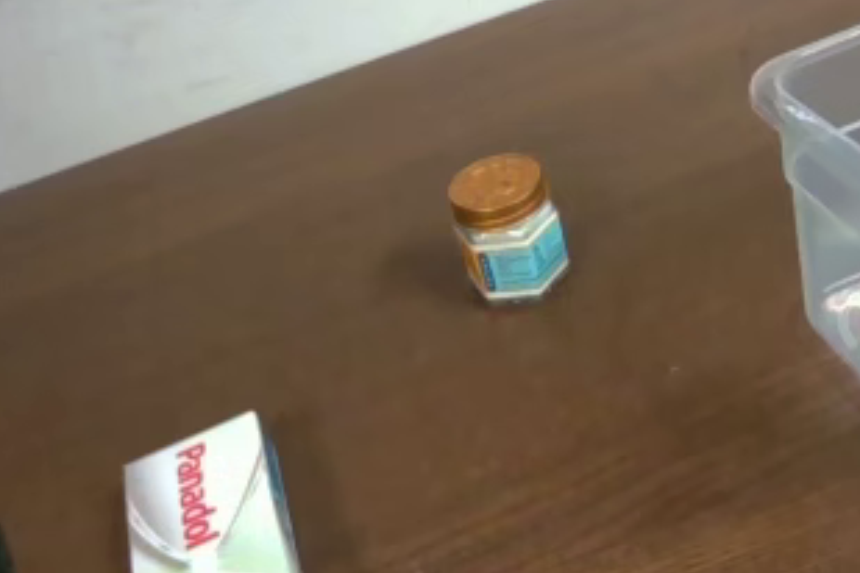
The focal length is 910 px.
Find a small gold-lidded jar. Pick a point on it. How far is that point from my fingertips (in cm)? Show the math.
Where the fingertips would meet: at (456, 566), depth ≈ 9.5 cm
Small gold-lidded jar: at (507, 221), depth ≈ 36.1 cm
Ahead = object depth − fingertip depth = 36.1 − 9.5 = 26.6 cm
Right of the fingertips ≈ 1.8 cm
Down from the fingertips ≈ -4.4 cm
Straight-line distance = √(ahead² + right² + down²) = √(26.6² + 1.8² + (-4.4)²) = 27.0 cm
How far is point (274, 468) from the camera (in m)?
0.316
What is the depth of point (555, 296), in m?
0.378
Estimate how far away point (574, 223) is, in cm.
41.6
